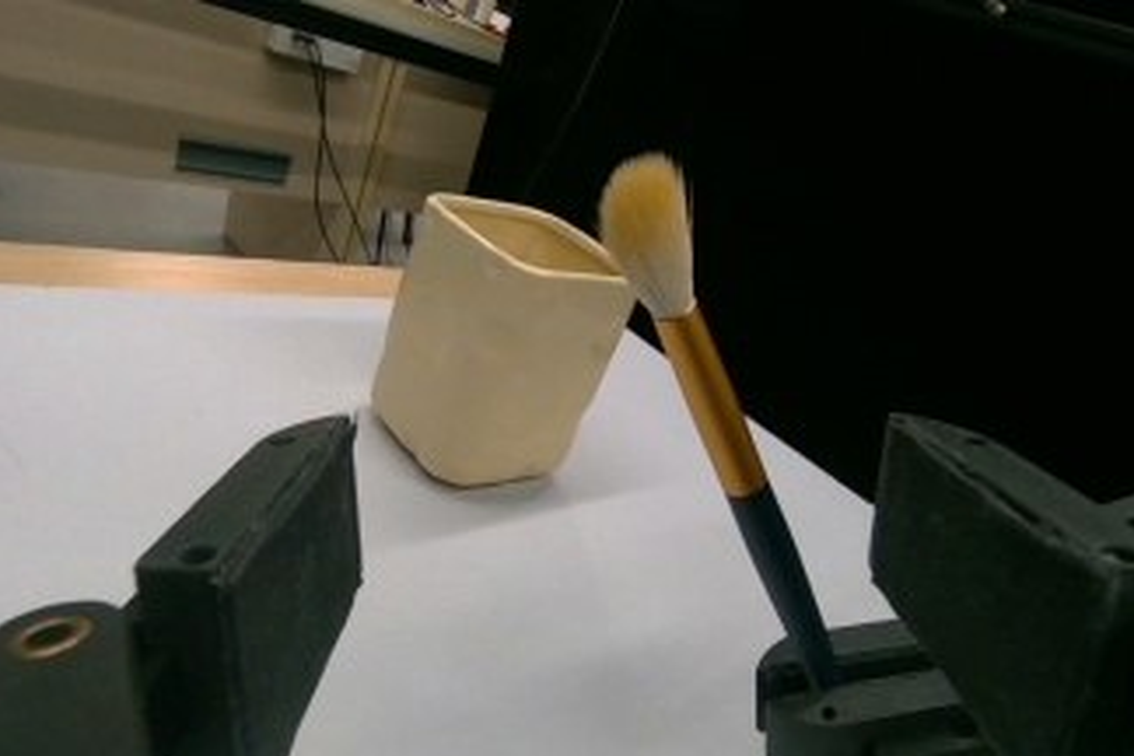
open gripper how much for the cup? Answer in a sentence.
The cup measures 3.8in across.
